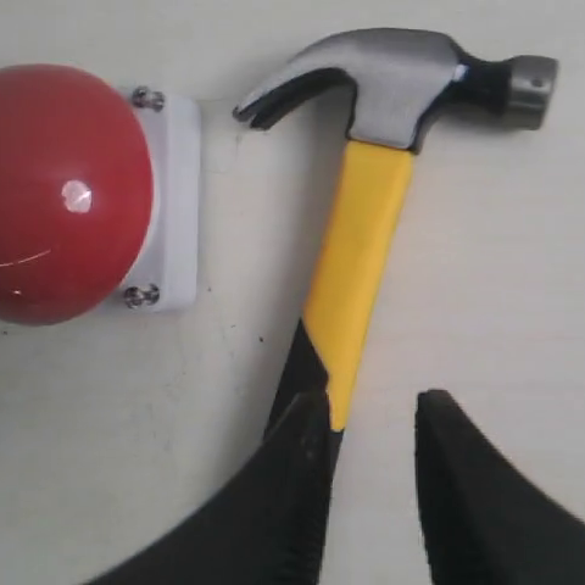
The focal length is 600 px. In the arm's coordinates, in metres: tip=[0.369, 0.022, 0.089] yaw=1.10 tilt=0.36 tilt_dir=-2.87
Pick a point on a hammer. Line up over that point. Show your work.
Hammer: at (406, 73)
Going straight down, the gripper lands at: (438, 332)
Gap right in the picture ≈ -0.012 m
Gap up in the picture ≈ 0.092 m
Picture right, in the arm's axes = (cos(yaw), sin(yaw)) = (cos(1.10), sin(1.10)) = (0.454, 0.891)
Picture up, in the arm's axes = (-sin(yaw), cos(yaw)) = (-0.891, 0.454)
Move = gap right × picture right + gap up × picture up = -0.012 × (0.454, 0.891) + 0.092 × (-0.891, 0.454) = (-0.087, 0.031) m
New position = tip + move = (0.369, 0.022) + (-0.087, 0.031) = (0.282, 0.053) m
Length of the move = √((-0.087)² + 0.031²) = 0.092 m
Lined up before the move (within 0.02 m)? 0.092 ≥ 0.02, so no
